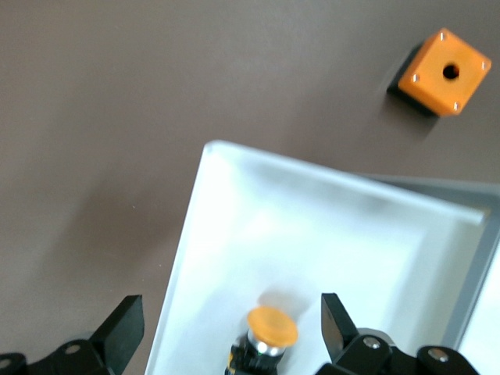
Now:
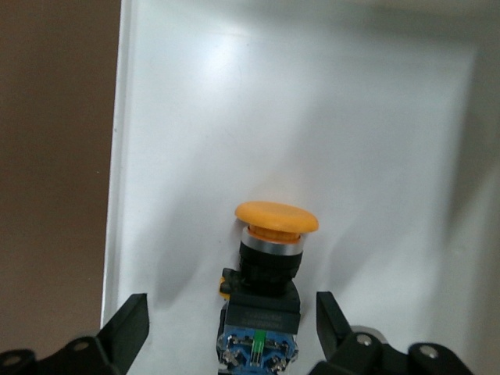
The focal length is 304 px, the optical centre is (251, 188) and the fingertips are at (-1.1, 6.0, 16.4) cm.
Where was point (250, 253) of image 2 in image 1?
[250, 348]
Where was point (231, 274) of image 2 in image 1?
[237, 351]
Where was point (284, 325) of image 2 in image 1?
out of view
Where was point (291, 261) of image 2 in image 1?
[276, 358]
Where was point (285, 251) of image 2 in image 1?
[273, 352]
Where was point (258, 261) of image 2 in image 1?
[255, 355]
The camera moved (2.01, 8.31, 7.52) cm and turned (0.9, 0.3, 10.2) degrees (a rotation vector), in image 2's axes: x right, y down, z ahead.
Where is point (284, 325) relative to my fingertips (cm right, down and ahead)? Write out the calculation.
Same point in image 1: out of view, so can't triangulate
Depth by eye ~ 15.2 cm
Right of the camera = (x - centre x) * depth / focal length = (284 - 251) * 15.2 / 304 = 1.6 cm
Down from the camera = (y - centre y) * depth / focal length = (325 - 188) * 15.2 / 304 = 6.9 cm
Offset = (right, down, depth) - fingertips = (1.6, 6.9, 15.2) - (-1.1, 6.0, 16.4) = (2.7, 0.9, -1.2) cm
Between the fingers? maybe
